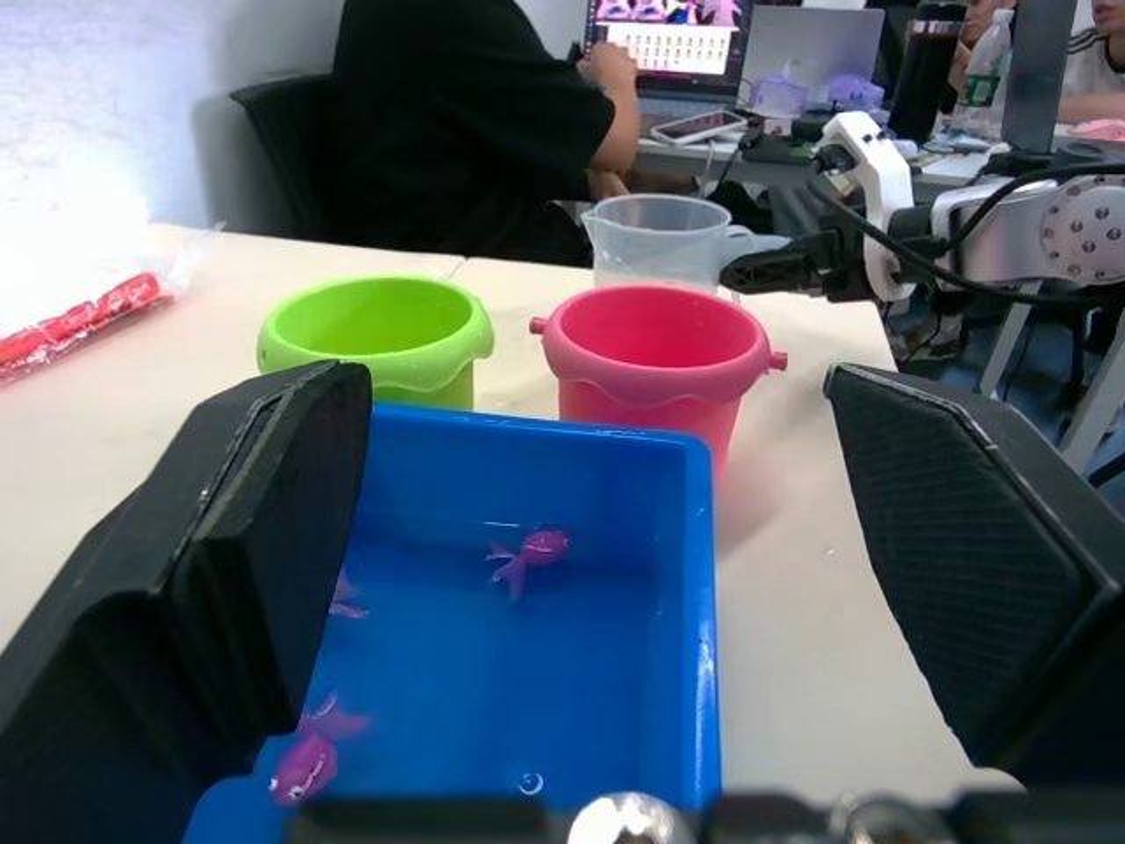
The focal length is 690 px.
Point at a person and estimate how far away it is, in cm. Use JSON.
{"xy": [484, 106], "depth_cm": 94.5}
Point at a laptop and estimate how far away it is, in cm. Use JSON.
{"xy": [677, 41], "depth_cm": 127.5}
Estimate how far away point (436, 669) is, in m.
0.268
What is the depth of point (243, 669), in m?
0.064
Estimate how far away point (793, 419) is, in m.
0.427
